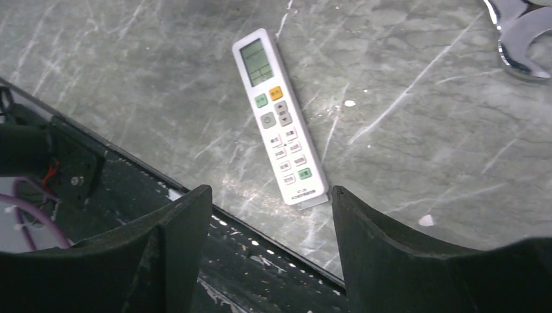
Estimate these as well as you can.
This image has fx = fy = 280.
In real life, the slim white rectangular remote control is about 15.5 centimeters long.
The depth of the slim white rectangular remote control is 23.0 centimeters.
